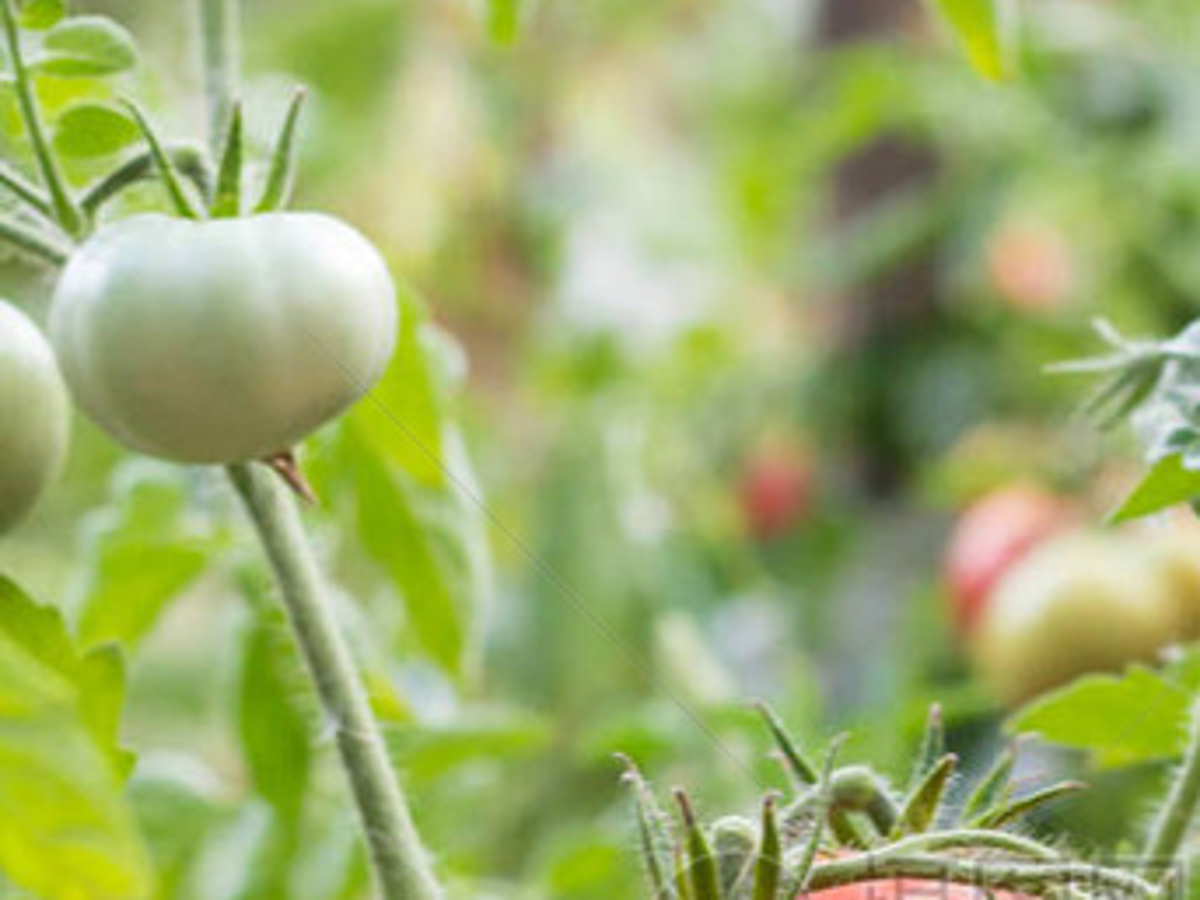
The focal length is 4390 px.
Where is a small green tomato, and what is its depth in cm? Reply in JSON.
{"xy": [222, 330], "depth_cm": 62.8}
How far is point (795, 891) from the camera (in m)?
0.62
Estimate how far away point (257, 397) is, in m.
0.64
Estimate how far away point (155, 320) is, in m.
0.63
